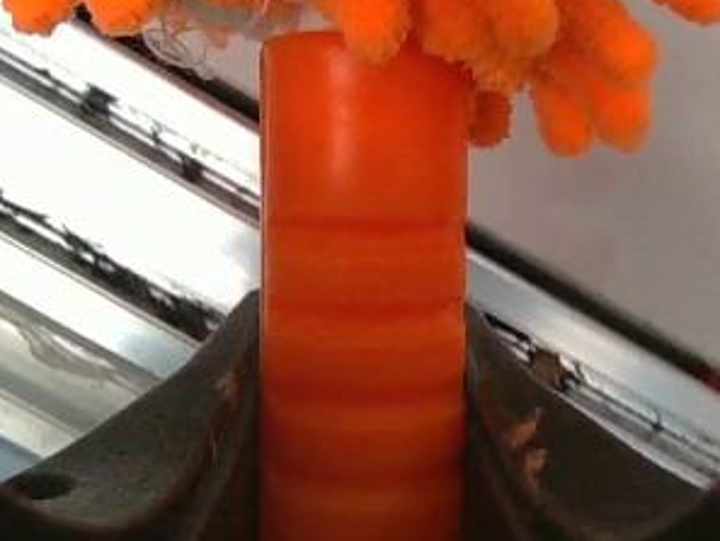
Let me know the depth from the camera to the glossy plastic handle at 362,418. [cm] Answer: Roughly 10.8cm
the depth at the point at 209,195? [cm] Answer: Roughly 21.3cm
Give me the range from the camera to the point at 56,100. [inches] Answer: Roughly 8.3in
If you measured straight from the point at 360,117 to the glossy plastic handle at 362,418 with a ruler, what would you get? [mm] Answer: Roughly 33mm
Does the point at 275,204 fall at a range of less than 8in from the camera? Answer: Yes
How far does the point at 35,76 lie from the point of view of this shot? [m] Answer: Roughly 0.209m
